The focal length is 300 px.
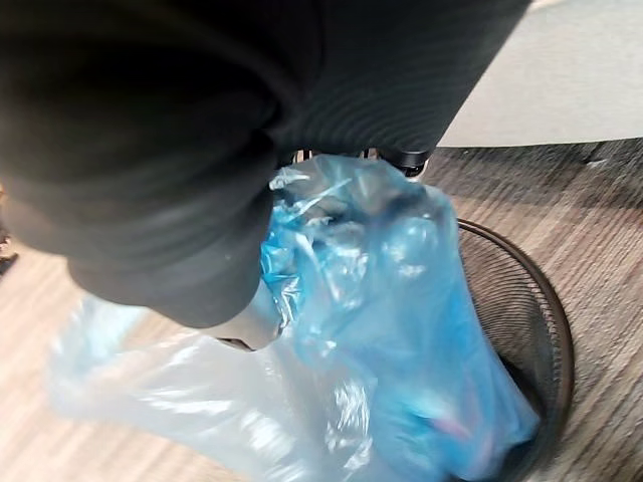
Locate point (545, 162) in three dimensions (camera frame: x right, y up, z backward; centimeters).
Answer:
(37.4, 14.9, -48.5)

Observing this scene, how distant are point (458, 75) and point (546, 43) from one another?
0.27m

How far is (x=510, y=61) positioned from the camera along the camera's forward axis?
0.867 ft

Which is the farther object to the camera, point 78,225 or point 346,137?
point 346,137

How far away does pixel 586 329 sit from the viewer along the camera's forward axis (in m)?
0.35

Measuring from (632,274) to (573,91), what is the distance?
24.5cm

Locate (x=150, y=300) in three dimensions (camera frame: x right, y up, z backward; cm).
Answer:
(-3.7, -1.1, -6.8)

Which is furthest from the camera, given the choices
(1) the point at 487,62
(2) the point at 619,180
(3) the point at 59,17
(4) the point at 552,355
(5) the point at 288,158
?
(2) the point at 619,180

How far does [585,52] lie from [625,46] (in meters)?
0.03

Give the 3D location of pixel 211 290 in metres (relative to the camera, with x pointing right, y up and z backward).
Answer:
(-0.024, -0.009, -0.072)

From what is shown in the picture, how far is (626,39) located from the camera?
8.37 inches

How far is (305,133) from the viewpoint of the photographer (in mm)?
72

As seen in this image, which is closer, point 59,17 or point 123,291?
point 59,17

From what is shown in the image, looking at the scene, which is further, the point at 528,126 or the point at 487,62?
the point at 528,126

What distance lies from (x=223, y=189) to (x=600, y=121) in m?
0.38

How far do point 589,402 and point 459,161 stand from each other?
1.388ft

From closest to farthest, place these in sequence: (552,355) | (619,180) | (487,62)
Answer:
1. (487,62)
2. (552,355)
3. (619,180)

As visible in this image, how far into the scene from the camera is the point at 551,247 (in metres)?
0.42

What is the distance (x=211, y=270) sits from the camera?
0.07 meters

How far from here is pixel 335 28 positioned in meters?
0.05

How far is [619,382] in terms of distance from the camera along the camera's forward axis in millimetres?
315

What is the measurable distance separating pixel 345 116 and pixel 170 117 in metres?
0.04

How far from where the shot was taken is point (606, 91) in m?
0.25
